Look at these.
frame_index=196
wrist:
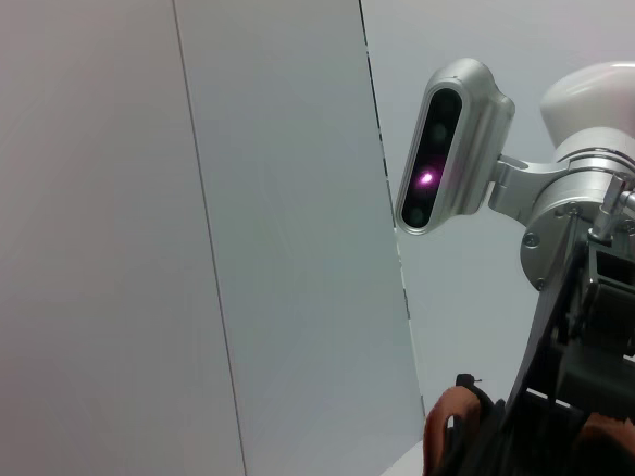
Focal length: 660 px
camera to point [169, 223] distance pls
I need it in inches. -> 22.4 inches
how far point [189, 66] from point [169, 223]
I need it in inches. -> 6.3 inches
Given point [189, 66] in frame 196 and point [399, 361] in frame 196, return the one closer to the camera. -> point [189, 66] in frame 196
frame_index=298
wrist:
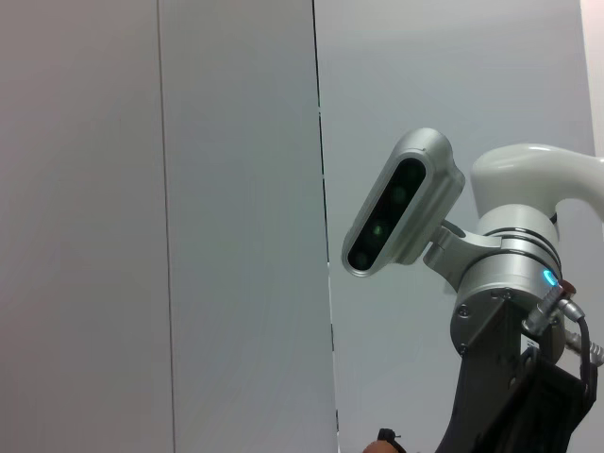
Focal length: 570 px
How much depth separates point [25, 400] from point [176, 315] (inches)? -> 6.6 inches
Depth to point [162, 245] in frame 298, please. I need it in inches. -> 23.1 inches
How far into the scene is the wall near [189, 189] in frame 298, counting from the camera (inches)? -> 25.0 inches
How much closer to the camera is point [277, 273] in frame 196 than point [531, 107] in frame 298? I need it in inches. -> 5.0 inches
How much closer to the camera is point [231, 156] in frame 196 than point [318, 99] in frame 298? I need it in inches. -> 11.4 inches
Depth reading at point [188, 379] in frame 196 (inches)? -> 22.1 inches
